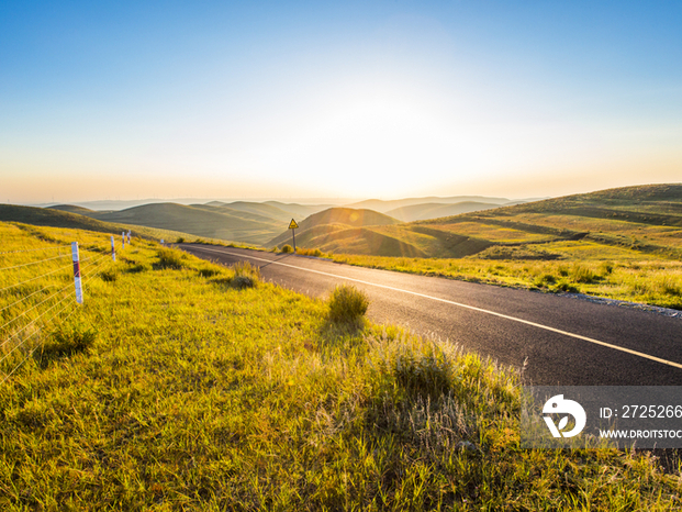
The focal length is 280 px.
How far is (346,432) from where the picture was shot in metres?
2.49

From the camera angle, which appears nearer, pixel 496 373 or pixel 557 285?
pixel 496 373

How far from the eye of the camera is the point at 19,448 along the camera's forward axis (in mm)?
2430

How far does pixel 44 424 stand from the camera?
8.76 feet

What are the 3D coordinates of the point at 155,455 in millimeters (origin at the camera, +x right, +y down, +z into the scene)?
(-1532, 1655, 2357)

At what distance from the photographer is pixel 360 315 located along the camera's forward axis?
5950 mm

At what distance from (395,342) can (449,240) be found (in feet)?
195

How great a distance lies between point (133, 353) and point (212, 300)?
2.85 m

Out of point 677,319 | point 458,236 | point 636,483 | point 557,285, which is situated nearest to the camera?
point 636,483

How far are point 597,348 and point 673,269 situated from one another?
14.7 metres

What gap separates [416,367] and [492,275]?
10.2 metres

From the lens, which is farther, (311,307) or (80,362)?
(311,307)

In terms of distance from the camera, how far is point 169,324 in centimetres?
510

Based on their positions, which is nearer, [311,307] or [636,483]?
[636,483]

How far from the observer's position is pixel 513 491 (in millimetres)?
1974

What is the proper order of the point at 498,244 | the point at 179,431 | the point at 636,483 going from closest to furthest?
1. the point at 636,483
2. the point at 179,431
3. the point at 498,244

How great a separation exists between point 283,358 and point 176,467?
65.3 inches

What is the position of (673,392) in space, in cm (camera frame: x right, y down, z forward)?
(387, 160, 317)

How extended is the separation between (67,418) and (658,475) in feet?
16.6

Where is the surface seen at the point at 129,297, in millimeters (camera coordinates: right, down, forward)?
(-5002, 990, 6761)

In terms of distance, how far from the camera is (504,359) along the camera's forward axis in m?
4.18

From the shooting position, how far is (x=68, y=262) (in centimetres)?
1020

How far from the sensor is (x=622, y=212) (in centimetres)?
6858
